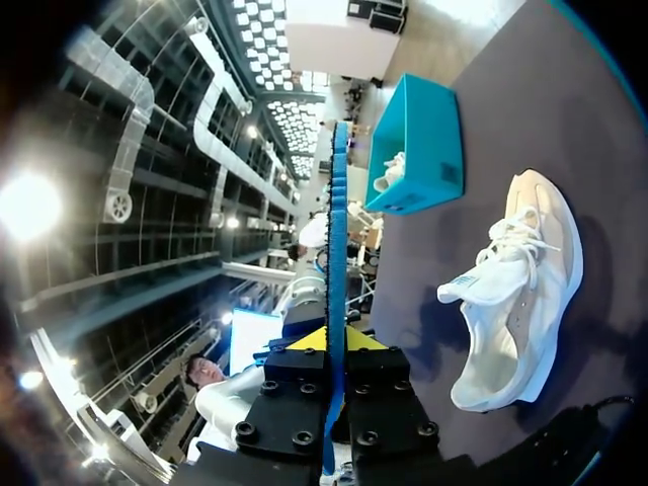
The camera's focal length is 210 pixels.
Has the surface at (x=261, y=277) got more than 3 m of space between it and the camera?
(a) No
(b) Yes

(b)

Measure how much further back the surface at (x=221, y=142) is relative to the surface at (x=464, y=140).
(a) 4.5 m
(b) 8.2 m

(a)

How far off is the surface at (x=404, y=279) from whoever took this picture?
(a) 0.5 m
(b) 1.4 m
(c) 0.7 m
(d) 0.9 m

(c)

Is it the surface at (x=278, y=139) or the surface at (x=293, y=317) that's farther from the camera?
(a) the surface at (x=293, y=317)
(b) the surface at (x=278, y=139)

(b)

